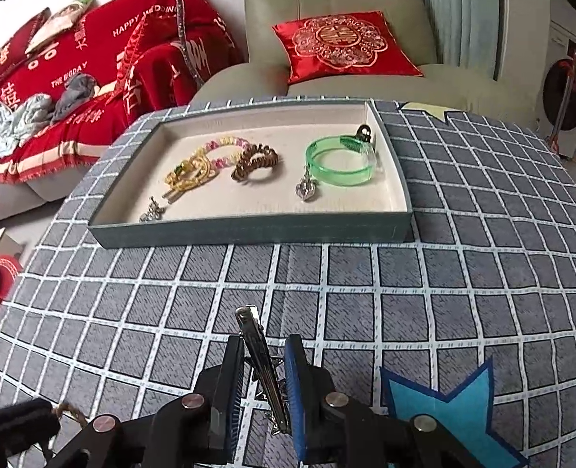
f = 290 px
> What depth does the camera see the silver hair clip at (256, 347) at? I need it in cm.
11.7 centimeters
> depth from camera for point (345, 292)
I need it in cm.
20.4 centimeters
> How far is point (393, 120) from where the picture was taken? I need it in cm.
37.5 centimeters
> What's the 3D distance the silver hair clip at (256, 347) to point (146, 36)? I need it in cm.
113.3 centimeters
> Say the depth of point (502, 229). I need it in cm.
22.9 centimeters
